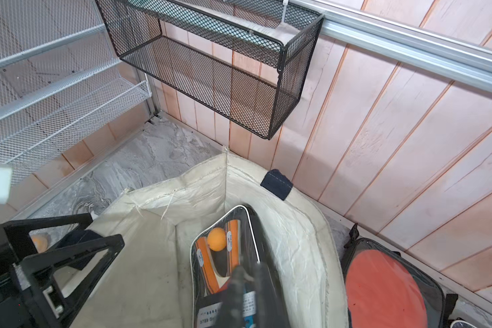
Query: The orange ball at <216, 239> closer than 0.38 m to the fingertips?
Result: yes
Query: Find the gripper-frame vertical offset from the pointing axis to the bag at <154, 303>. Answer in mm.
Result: The up/down offset of the bag at <154, 303> from the tool axis, in the gripper frame, is 291 mm down.
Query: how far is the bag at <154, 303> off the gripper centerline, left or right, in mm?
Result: About 166 mm left.
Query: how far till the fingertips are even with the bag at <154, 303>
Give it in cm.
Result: That'd be 16.3 cm.
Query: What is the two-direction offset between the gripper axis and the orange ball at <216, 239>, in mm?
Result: It's 64 mm left and 205 mm down in the gripper's frame.
